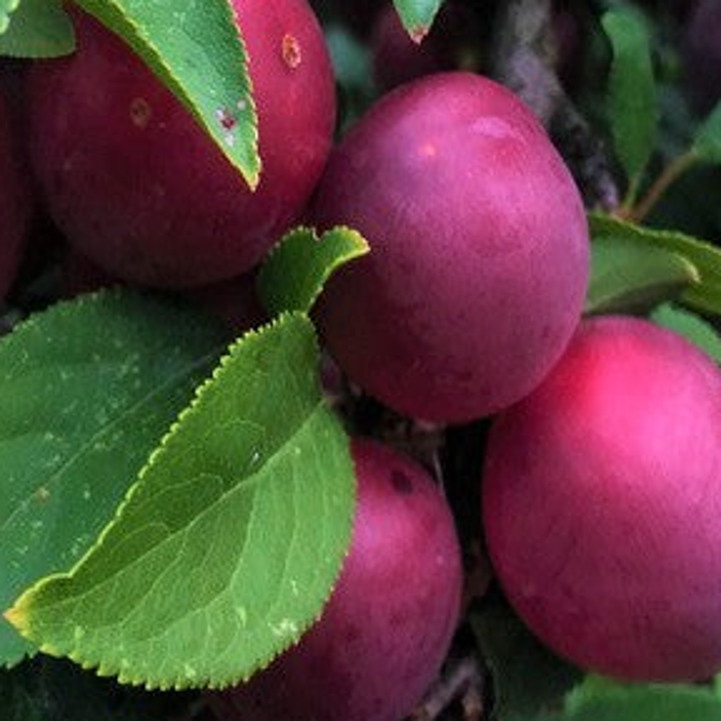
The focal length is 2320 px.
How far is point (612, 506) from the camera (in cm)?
27.2
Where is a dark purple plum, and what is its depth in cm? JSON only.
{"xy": [637, 509], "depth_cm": 27.1}
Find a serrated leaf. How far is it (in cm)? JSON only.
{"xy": [214, 531], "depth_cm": 23.8}
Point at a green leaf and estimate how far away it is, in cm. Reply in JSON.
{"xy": [18, 479], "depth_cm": 24.5}
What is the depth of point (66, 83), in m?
0.251
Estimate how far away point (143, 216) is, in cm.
25.2
